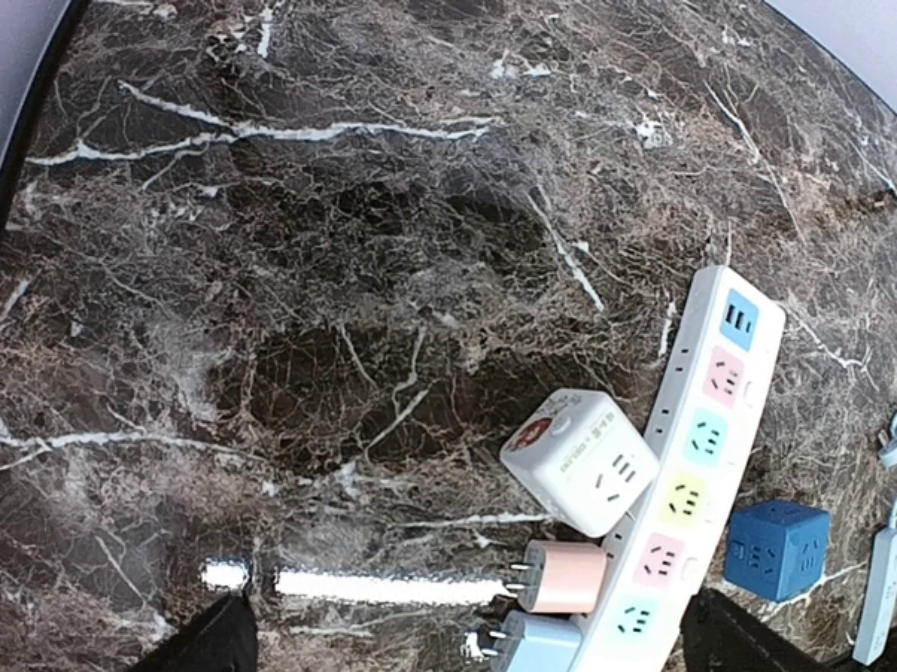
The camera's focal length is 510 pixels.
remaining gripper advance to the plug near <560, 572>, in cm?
about 13.6 cm

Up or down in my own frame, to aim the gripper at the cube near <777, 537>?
down

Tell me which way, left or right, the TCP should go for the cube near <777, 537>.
right

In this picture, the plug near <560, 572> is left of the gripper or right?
right

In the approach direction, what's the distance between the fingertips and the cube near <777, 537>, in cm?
about 16.1 cm

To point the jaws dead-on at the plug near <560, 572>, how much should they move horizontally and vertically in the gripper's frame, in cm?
right 5.2 cm / down 13.4 cm

